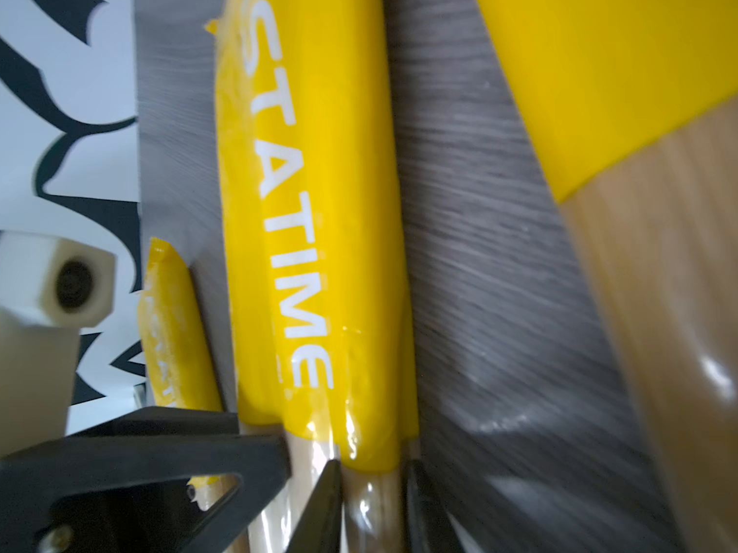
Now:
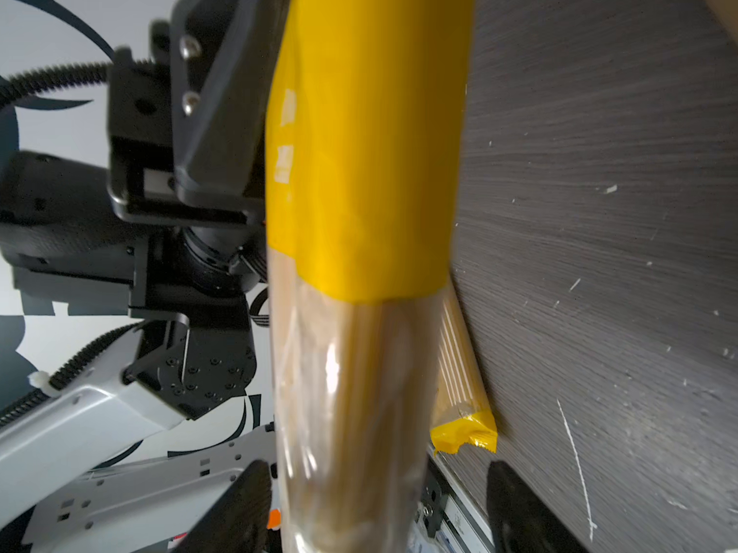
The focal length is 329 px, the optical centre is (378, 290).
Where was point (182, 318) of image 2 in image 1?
moved
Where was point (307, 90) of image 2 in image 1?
moved
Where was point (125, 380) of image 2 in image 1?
moved
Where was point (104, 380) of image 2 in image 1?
moved
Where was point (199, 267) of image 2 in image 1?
moved
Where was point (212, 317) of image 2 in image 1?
moved
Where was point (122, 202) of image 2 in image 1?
moved
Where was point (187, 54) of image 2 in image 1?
moved
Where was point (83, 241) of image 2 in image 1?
moved
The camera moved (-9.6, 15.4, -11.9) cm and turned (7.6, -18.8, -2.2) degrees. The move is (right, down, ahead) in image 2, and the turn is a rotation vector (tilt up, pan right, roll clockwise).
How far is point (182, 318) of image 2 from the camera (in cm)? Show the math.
In image 1: it moved, so can't triangulate
Estimated depth: about 18.9 cm
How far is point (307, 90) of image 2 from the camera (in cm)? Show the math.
In image 1: it moved, so can't triangulate
Estimated depth: about 5.3 cm
